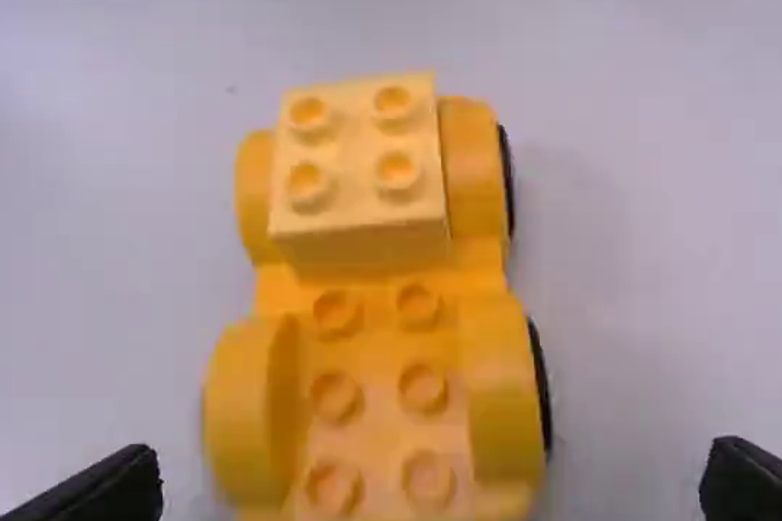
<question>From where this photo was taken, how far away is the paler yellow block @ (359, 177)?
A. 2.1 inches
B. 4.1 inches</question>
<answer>B. 4.1 inches</answer>
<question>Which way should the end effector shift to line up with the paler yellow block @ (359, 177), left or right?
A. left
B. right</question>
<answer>A. left</answer>
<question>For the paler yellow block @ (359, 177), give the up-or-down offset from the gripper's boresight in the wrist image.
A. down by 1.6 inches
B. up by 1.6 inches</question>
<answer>B. up by 1.6 inches</answer>
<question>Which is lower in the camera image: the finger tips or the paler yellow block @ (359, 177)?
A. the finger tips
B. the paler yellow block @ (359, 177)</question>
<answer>A. the finger tips</answer>
